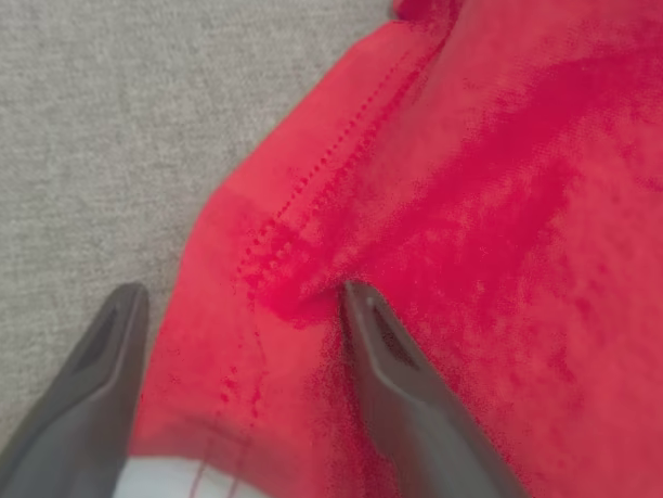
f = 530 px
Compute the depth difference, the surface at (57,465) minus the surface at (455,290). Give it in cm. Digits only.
-4.5

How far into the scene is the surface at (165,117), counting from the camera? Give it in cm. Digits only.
11.0

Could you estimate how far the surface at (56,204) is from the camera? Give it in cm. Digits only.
9.6

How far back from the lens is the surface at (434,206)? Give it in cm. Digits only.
10.9

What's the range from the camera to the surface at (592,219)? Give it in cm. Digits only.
11.7

